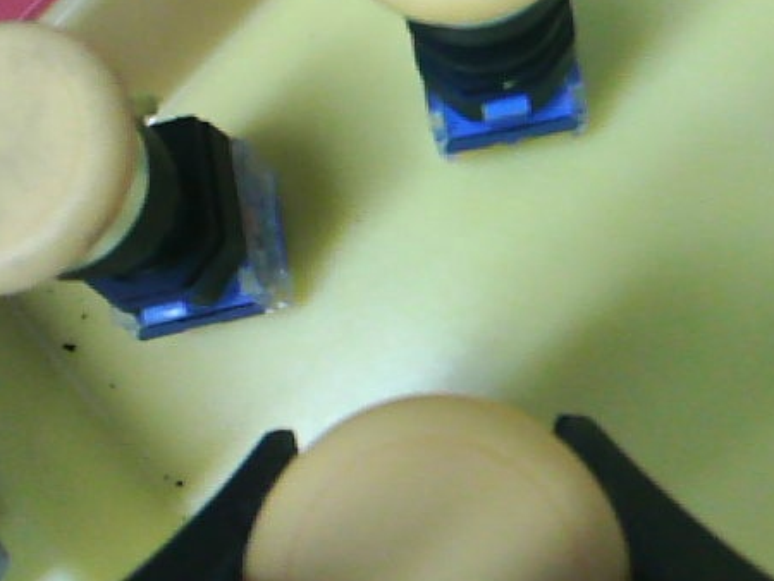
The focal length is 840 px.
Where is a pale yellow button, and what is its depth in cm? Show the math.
Location: (437, 549)
Endpoints: (250, 543), (623, 543)
Apparent size = 623 - 250 = 373 px
Physical size ~ 3.7 cm
Distance from the camera = focal length * physical size / apparent size = 840 * 3.7 / 373 = 8.3 cm
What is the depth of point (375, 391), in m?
0.178
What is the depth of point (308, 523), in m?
0.084
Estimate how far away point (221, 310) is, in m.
0.167
